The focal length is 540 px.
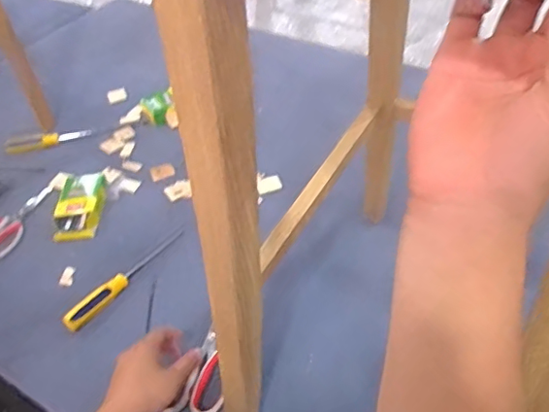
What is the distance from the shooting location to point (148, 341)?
679mm

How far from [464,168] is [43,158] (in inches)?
43.77

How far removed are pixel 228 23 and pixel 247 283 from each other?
0.841ft

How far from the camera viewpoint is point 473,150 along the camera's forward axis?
0.263 meters

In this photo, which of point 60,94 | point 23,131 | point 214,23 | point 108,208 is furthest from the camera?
point 60,94

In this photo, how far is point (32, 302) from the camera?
2.977 feet

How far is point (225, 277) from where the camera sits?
1.679 ft

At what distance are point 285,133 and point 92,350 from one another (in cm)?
59.5

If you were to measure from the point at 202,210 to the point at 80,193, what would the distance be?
656 millimetres

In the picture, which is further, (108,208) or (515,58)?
(108,208)

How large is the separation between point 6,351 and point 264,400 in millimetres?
415

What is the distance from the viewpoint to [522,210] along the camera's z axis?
0.263m

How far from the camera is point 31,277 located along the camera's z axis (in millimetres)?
943

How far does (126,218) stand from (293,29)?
1.162 metres

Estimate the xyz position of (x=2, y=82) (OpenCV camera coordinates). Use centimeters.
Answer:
(-75.0, -34.1, 149.5)

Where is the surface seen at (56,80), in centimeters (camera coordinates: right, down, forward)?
(-59.6, -34.4, 148.3)

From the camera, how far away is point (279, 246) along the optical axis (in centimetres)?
60.7

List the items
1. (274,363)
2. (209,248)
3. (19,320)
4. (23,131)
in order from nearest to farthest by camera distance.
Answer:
(209,248) → (274,363) → (19,320) → (23,131)

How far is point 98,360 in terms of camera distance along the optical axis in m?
0.820

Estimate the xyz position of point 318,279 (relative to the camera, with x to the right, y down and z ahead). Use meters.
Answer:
(0.070, 0.117, 0.863)

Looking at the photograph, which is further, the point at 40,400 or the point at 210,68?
the point at 40,400

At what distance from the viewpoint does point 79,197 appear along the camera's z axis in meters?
1.029

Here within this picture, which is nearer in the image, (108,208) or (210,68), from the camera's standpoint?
(210,68)
